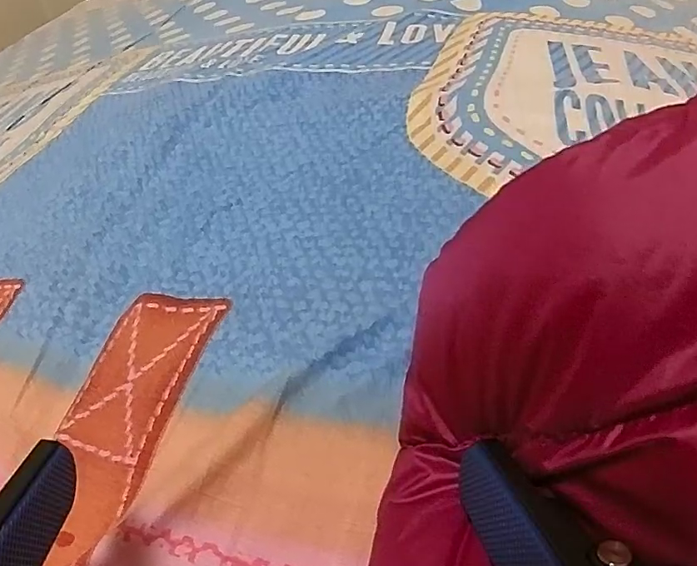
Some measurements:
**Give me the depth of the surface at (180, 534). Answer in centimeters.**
12.5 centimeters.

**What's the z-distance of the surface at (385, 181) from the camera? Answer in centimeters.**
22.9 centimeters.

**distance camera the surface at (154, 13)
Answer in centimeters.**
61.6 centimeters.

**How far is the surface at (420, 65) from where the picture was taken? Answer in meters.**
0.320 meters.

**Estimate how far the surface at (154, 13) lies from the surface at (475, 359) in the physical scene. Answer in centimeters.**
70.8 centimeters.

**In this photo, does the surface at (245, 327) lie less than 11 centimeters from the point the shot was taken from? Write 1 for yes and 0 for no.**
0

